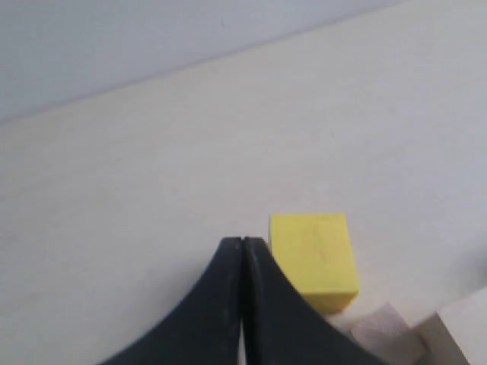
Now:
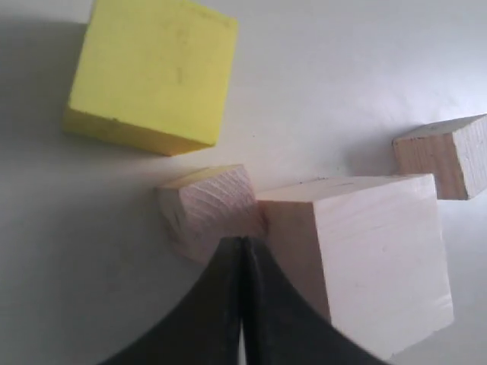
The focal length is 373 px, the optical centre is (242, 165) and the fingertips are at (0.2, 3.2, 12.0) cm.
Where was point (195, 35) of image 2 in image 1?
[322, 231]
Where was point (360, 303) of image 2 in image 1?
out of view
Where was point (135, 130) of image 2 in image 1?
[311, 295]
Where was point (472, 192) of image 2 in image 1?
out of view
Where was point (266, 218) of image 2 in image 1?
[424, 340]
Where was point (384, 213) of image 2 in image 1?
out of view
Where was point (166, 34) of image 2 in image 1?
[307, 236]
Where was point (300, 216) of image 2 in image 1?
[437, 326]
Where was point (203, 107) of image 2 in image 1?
[343, 270]
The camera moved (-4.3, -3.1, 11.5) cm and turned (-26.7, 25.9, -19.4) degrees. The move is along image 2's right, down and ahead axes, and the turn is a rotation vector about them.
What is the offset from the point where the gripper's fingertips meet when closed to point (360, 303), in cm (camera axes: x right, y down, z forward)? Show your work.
Same point in image 1: out of view, so can't triangulate
Depth by eye ≈ 16.7 cm
Right of the camera = (x - centre x) × depth / focal length = (360 - 242) × 16.7 / 373 = 5.3 cm
Down from the camera = (y - centre y) × depth / focal length = (303 - 165) × 16.7 / 373 = 6.2 cm
Offset = (right, down, depth) - fingertips = (5.3, 6.2, 16.7) - (0.2, 3.2, 12.0) = (5.1, 3.0, 4.7) cm
Between the fingers? no
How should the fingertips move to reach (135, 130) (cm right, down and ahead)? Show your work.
Same point in image 1: (311, 295)
Lens distortion: small, but there's too little parallax to triangulate reliably
Depth by eye ≈ 15.3 cm
Right of the camera = (x - centre x) × depth / focal length = (135 - 242) × 15.3 / 373 = -4.4 cm
Down from the camera = (y - centre y) × depth / focal length = (130 - 165) × 15.3 / 373 = -1.4 cm
Offset = (right, down, depth) - fingertips = (-4.4, -1.4, 15.3) - (0.2, 3.2, 12.0) = (-4.6, -4.6, 3.3) cm
Between the fingers? no
